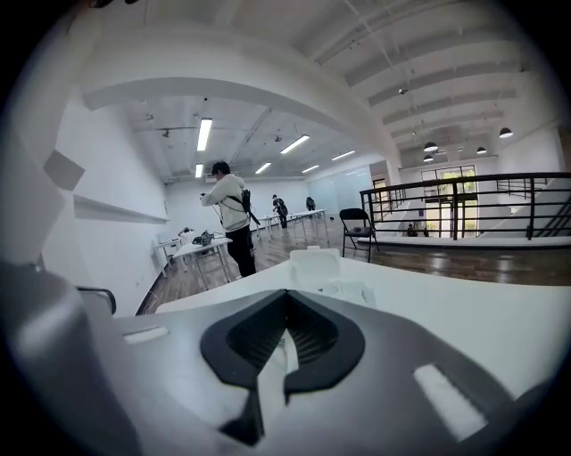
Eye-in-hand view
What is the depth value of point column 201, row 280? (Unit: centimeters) 206.8 cm
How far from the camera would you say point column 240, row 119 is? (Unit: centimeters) 267.6 cm
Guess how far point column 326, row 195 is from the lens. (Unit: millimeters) 5244 mm
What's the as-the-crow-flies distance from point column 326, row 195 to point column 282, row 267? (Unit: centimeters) 519.0 cm
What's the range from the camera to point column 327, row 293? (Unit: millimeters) 182 mm
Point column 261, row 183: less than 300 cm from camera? no
